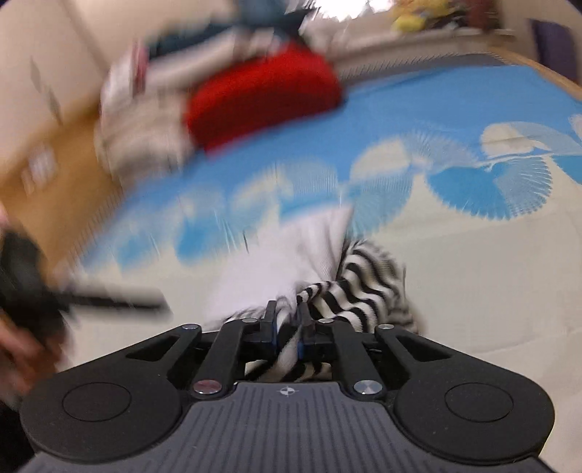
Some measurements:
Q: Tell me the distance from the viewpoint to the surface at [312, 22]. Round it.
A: 1.01 m
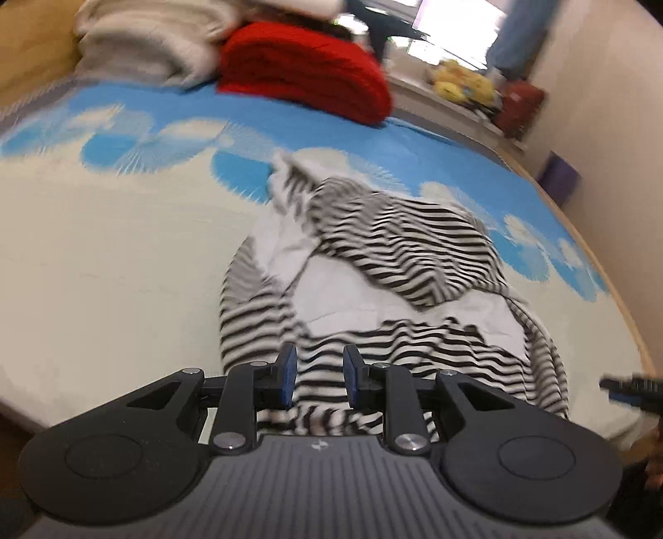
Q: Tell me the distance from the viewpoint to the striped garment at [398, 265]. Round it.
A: 0.42 m
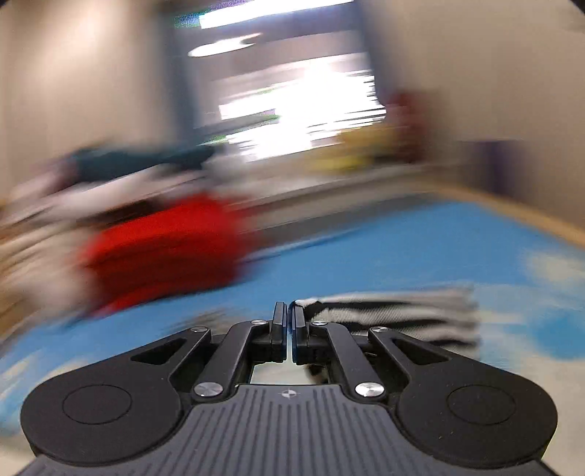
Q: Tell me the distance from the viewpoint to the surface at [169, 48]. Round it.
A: 1.37 m
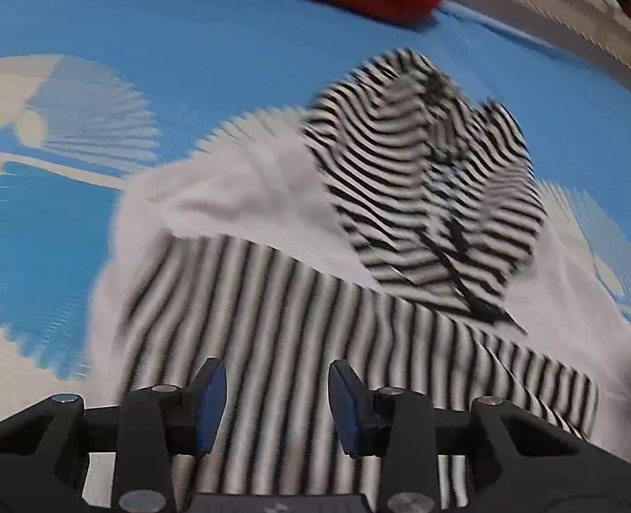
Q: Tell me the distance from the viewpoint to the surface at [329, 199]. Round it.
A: 0.34 m
